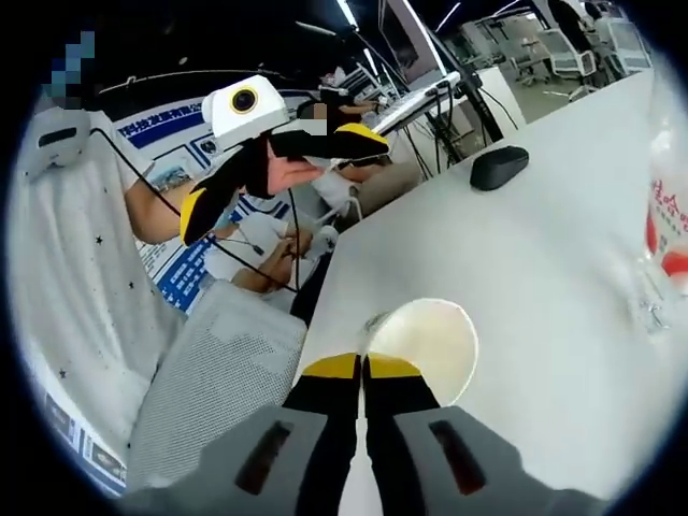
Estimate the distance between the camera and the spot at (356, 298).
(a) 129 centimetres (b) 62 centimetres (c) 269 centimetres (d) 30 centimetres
d
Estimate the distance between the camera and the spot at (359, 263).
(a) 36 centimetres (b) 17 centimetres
a
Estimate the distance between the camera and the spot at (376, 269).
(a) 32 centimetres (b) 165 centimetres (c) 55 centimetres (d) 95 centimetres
a
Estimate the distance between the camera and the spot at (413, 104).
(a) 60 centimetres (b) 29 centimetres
b
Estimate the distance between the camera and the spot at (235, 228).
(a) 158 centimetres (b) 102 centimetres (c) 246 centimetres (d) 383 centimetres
b
